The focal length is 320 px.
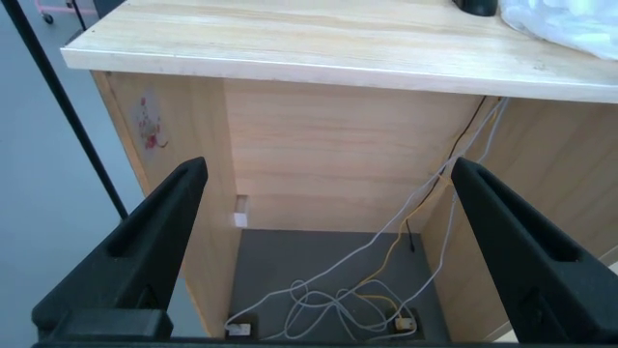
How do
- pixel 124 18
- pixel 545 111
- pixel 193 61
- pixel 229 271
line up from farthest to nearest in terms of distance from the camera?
pixel 229 271 → pixel 545 111 → pixel 124 18 → pixel 193 61

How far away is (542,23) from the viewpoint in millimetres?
380

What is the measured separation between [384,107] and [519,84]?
2.019ft

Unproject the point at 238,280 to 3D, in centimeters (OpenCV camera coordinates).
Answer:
(-24.7, 35.6, 113.0)

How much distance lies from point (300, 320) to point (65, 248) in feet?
3.018

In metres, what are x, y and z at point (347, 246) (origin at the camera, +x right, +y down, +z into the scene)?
(0.150, 0.259, 1.251)

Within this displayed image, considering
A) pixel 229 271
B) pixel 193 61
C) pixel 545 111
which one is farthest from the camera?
pixel 229 271

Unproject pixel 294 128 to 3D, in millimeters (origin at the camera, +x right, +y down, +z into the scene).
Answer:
(-42, -149, 939)

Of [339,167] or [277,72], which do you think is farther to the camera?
[339,167]

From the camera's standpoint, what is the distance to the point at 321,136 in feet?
3.156

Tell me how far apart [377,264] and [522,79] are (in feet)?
3.302

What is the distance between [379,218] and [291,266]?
0.380m

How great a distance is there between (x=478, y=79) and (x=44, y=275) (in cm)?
143.7

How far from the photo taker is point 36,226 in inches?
49.31

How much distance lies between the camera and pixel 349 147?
0.995 m

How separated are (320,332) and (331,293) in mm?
133

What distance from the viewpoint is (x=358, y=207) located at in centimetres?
119.6

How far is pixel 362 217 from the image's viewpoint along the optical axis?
48.79 inches

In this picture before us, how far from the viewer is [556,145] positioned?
2.290 ft

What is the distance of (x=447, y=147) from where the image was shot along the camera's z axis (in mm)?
1001

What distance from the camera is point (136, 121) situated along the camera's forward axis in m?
0.376

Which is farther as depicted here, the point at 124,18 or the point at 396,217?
the point at 396,217

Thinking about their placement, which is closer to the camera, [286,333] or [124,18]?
[124,18]
